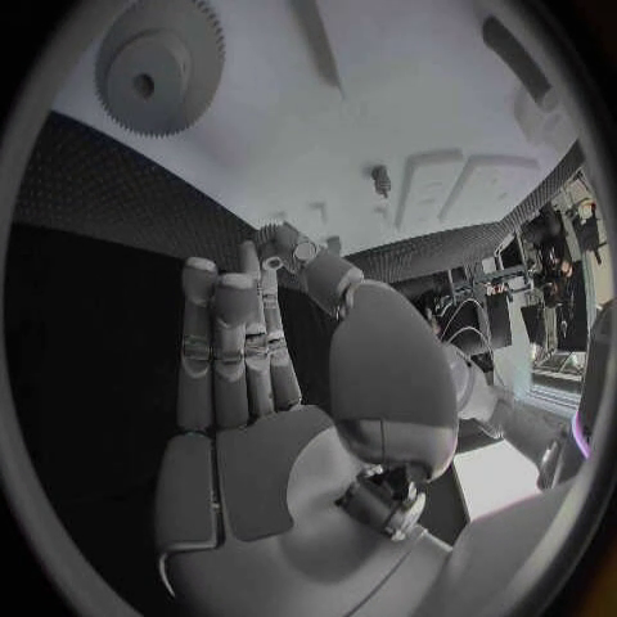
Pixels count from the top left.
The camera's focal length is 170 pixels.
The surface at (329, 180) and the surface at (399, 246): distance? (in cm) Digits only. 22.3
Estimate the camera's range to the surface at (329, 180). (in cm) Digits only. 13.1
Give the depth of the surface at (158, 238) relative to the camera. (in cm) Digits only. 14.7
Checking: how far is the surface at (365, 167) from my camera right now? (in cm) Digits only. 11.9
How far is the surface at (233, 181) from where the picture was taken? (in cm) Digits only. 11.4
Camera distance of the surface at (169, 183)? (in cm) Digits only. 9.5
